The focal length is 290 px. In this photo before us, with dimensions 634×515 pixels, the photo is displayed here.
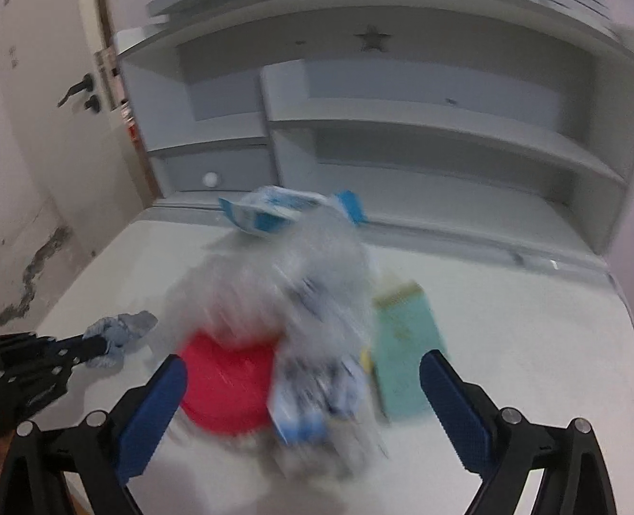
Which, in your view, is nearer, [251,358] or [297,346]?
[297,346]

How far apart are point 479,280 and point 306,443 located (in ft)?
0.76

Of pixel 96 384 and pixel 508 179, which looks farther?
pixel 508 179

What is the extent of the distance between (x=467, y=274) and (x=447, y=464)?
18.9 cm

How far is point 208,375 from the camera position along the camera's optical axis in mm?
164

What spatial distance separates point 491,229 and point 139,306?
17.19 inches

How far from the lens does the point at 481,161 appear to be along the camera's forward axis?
15.77 inches

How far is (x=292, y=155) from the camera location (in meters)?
0.41

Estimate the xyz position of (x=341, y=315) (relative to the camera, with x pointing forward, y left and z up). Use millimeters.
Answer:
(143, -12, -28)

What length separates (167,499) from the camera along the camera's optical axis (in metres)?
0.13

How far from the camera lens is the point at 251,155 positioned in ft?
1.27

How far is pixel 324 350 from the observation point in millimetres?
138

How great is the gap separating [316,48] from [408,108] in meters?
0.17

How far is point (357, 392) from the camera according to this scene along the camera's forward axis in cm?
15.4

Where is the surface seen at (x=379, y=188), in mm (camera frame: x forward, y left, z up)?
(420, -92, 103)

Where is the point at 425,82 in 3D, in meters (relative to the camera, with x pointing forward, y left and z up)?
(0.355, -0.162, 0.260)

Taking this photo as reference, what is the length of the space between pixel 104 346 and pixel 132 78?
0.42 meters

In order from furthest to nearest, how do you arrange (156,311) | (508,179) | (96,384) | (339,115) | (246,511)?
(508,179) > (339,115) > (156,311) > (96,384) > (246,511)

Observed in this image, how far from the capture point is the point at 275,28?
359 millimetres

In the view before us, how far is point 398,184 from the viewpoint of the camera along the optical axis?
426 mm

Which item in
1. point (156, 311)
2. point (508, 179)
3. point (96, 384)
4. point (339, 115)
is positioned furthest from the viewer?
point (508, 179)

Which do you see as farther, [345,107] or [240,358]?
[345,107]

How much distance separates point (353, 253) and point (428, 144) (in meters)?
0.35
